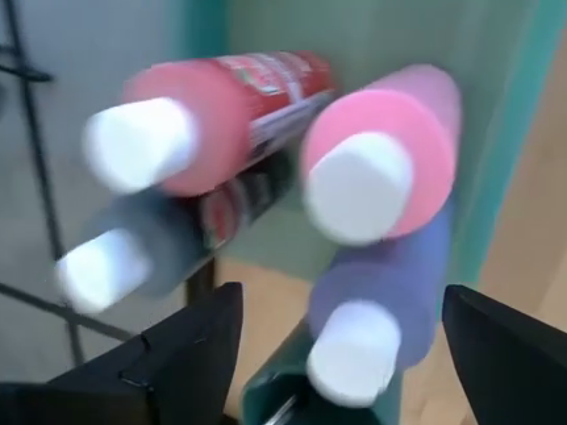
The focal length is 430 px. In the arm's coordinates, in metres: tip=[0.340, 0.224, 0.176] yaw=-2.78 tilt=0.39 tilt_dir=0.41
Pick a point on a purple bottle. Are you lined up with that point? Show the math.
Purple bottle: at (372, 311)
Going straight down, the gripper lands at: (429, 162)
Offset right in the image ≈ 0.002 m
Offset up in the image ≈ -0.020 m
Image right, in the arm's axes = (cos(yaw), sin(yaw)) = (cos(-2.78), sin(-2.78)) = (-0.935, -0.354)
Image up, in the arm's axes = (-sin(yaw), cos(yaw)) = (0.354, -0.935)
Move = offset right · image right + offset up · image up = 0.002 · (-0.935, -0.354) + (-0.020) · (0.354, -0.935) = (-0.009, 0.018) m
Target = tip + move = (0.340, 0.224) + (-0.009, 0.018) = (0.331, 0.242) m
Distance to move = √((-0.009)² + 0.018²) = 0.02012 m
Lined up (within 0.02 m)? 0.02012 ≥ 0.02, so no
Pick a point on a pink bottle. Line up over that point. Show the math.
Pink bottle: at (379, 153)
Going straight down, the gripper lands at: (429, 162)
Offset right in the image ≈ 0.002 m
Offset up in the image ≈ 0.034 m
Image right, in the arm's axes = (cos(yaw), sin(yaw)) = (cos(-2.78), sin(-2.78)) = (-0.935, -0.354)
Image up, in the arm's axes = (-sin(yaw), cos(yaw)) = (0.354, -0.935)
Move = offset right · image right + offset up · image up = 0.002 · (-0.935, -0.354) + 0.034 · (0.354, -0.935) = (0.010, -0.032) m
Target = tip + move = (0.340, 0.224) + (0.010, -0.032) = (0.350, 0.192) m
Distance to move = √(0.010² + (-0.032)²) = 0.034 m
Lined up to begin with (within 0.02 m)? 0.034 ≥ 0.02, so no
